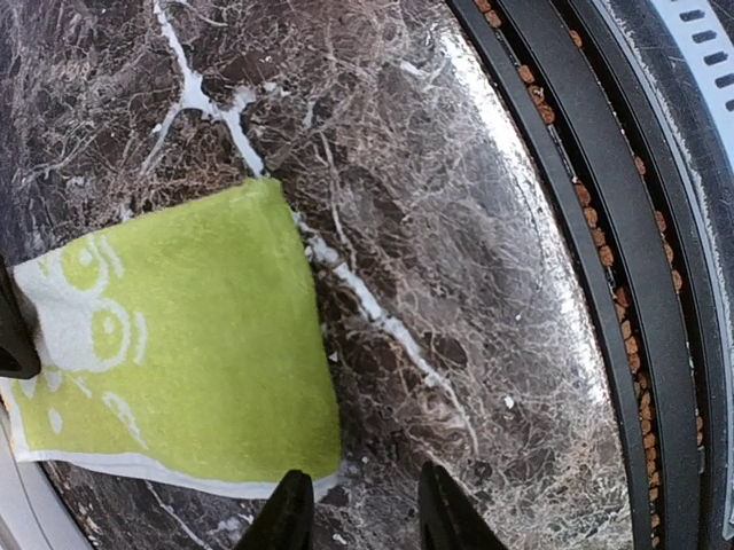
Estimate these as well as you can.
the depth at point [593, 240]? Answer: 5.0 in.
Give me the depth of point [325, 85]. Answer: 5.5 in.
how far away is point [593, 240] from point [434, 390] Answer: 3.3 in.
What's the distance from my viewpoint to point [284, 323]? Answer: 5.4 in.
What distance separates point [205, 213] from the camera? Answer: 5.2 in.
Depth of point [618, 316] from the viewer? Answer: 5.1 in.
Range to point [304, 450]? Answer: 5.6 in.
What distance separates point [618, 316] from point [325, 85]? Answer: 5.7 in.
